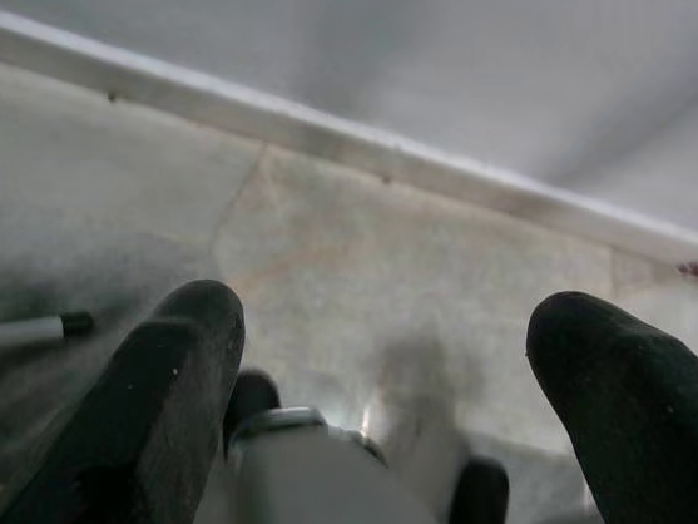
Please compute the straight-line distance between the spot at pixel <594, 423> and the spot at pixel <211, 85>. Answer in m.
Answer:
around 0.627m
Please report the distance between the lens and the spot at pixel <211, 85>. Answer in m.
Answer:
around 0.621m
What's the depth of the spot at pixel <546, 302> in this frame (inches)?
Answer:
around 3.9in
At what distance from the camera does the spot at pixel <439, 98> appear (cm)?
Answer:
around 56.6cm
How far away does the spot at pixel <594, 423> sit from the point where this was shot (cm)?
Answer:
around 7.9cm
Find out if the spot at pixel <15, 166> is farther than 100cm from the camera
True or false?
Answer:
false
